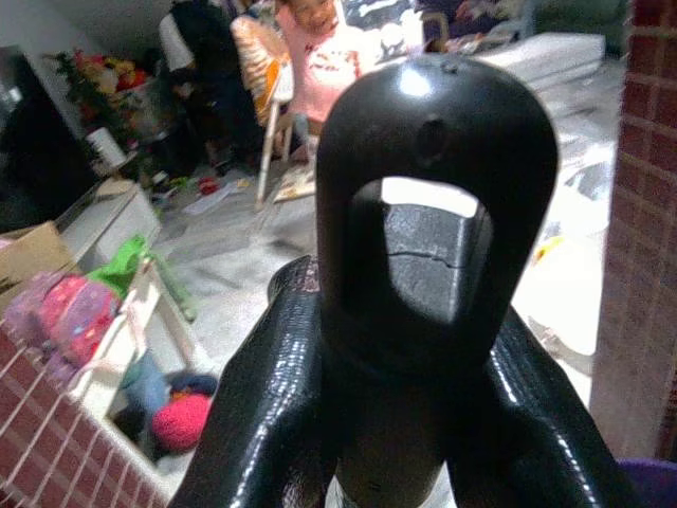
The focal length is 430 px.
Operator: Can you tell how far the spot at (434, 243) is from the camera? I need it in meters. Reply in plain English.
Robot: Close to 0.066 meters.
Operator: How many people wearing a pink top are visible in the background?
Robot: One person
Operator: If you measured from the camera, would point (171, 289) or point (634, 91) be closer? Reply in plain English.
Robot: The closer one is point (634, 91).
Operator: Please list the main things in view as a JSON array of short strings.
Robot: ["black object with an elongated hole", "child", "standing person in dark clothing", "cardboard box", "bright pink round object", "green cloth-like item", "dark screen-like panel", "tiled surfaces"]
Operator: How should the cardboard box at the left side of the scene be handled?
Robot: It should be supported from beneath and gripped gently so that its sides are not crushed.
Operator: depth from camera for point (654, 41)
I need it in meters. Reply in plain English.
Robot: That's 0.470 meters.
